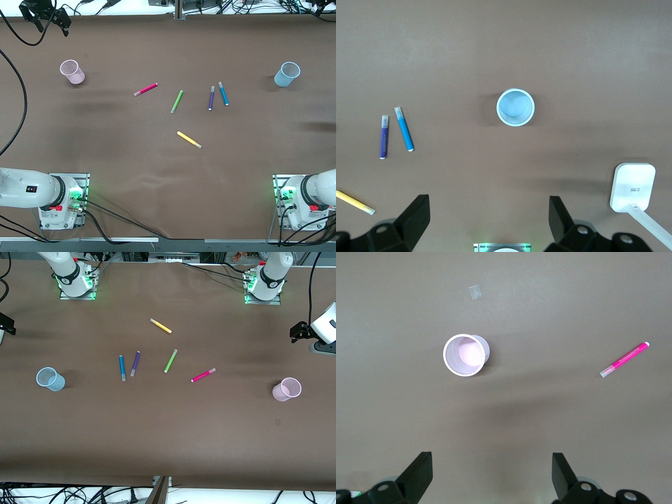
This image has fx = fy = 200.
Q1. Of the spot at pixel (344, 474) and the pale pink cup at (466, 355), which sits deeper in the scene? Tell me briefly.
A1. The spot at pixel (344, 474), by depth.

Q2. Guess how far the pink marker at (624, 359) is from the lens. Tell me briefly.
A2. 0.502 m from the camera.

Q3. How far from the camera would you say the spot at pixel (593, 362) is? Tell me briefly.
A3. Depth: 0.512 m.

Q4. How much distance separates the camera from the spot at pixel (522, 463)? Tell me briefly.
A4. Looks like 0.595 m.

Q5. Which of these is closer to the viewer: the spot at pixel (627, 356) or the spot at pixel (612, 459)? Answer in a sentence.
A5. It looks like the spot at pixel (627, 356) is nearer.

Q6. depth of the spot at pixel (533, 485)
Answer in a sentence.
A6. Its depth is about 0.612 m.

Q7. Estimate the distance from the camera to the spot at pixel (619, 439). Tell me briefly.
A7. 0.558 m, roughly.

